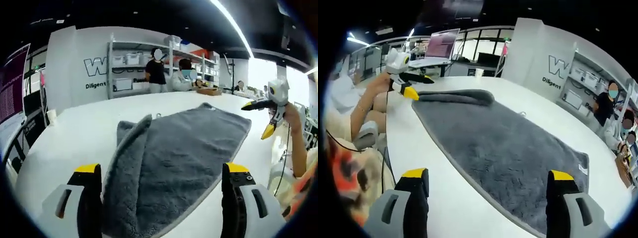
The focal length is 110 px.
> Estimate the camera's range to the laptop at x=441, y=47. Give it in mm. No need to be exact. Leave out the unit.
543
> What depth does the camera see the cup at x=479, y=73 at in mm? No need to be exact. Leave out the unit.
849
> Compare the spot at pixel x=532, y=43 with the spot at pixel x=480, y=83: which one is closer to the camera?
spot at pixel x=480, y=83
> Which lies at the greater depth: the spot at pixel x=537, y=89 or the spot at pixel x=439, y=116?
spot at pixel x=537, y=89
> How far is the spot at pixel x=427, y=142 from me, looking through this camera in mm? No need to be exact. Leave out the unit.
212
> Now determine: the spot at pixel x=446, y=127 or the spot at pixel x=554, y=58, which is farther from the camera?
spot at pixel x=554, y=58
> Quick check: how far is the laptop at x=441, y=47 from the cup at x=479, y=73 in mm? No need to be exact. Leave out the unit.
404
